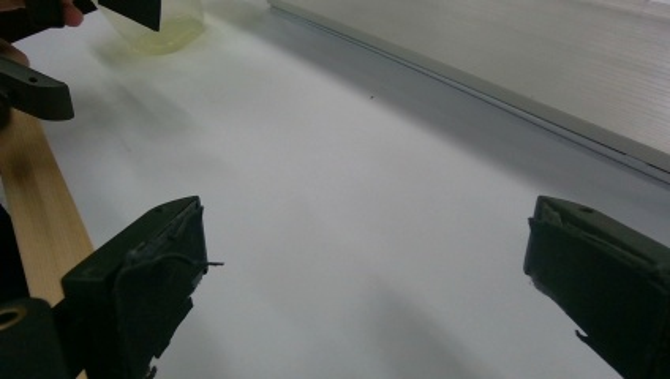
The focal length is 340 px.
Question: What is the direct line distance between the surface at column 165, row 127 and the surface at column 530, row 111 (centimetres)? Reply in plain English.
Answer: roughly 24.8 cm

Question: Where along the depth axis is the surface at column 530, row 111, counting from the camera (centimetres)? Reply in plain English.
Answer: Somewhere near 20.6 cm.

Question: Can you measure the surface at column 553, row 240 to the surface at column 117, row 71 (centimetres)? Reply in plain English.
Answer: approx 36.0 cm

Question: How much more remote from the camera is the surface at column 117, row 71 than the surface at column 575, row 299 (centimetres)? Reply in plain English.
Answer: 23.7 cm, approximately.

